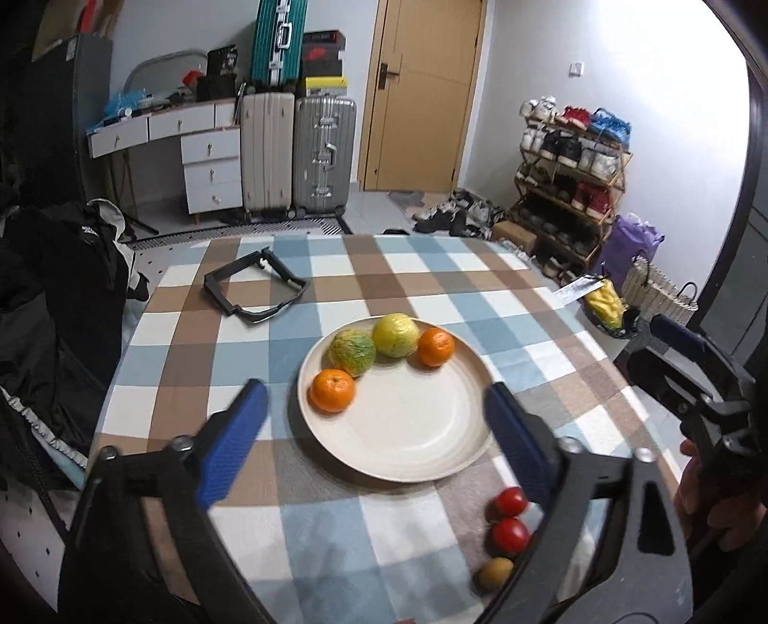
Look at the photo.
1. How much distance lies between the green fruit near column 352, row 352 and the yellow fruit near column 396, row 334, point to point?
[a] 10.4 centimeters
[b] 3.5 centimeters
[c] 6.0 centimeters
c
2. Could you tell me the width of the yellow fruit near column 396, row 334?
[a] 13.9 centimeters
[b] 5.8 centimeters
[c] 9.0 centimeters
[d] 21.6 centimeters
b
